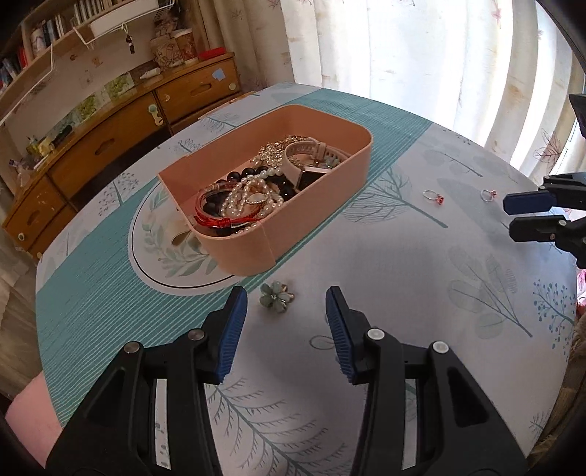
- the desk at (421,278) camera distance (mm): 142
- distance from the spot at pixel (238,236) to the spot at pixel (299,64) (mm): 680
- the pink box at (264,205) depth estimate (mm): 176
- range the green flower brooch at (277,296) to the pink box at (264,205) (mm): 71
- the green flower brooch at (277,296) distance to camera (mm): 148
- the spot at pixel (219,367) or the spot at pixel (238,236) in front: spot at pixel (219,367)
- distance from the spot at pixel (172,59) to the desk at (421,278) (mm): 1274
